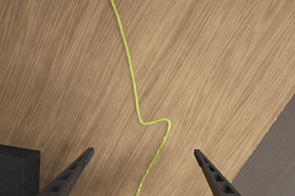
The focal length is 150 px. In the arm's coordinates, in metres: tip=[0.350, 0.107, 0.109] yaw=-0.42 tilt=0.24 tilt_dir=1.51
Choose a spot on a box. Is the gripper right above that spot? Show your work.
Box: at (10, 177)
Where the gripper would land: (150, 134)
Gap right in the image ~ -0.171 m
Gap up in the image ~ -0.056 m
Image right, in the arm's axes = (cos(yaw), sin(yaw)) = (cos(-0.42), sin(-0.42)) = (0.913, -0.408)
Image up, in the arm's axes = (-sin(yaw), cos(yaw)) = (0.408, 0.913)
Move = gap right * image right + gap up * image up = -0.171 * (0.913, -0.408) + (-0.056) * (0.408, 0.913) = (-0.179, 0.019) m
Goal = tip + move = (0.350, 0.107) + (-0.179, 0.019) = (0.171, 0.126) m
Length of the move = sqrt((-0.179)**2 + 0.019**2) = 0.180 m
Lined up (within 0.02 m)? 0.180 >= 0.02, so no
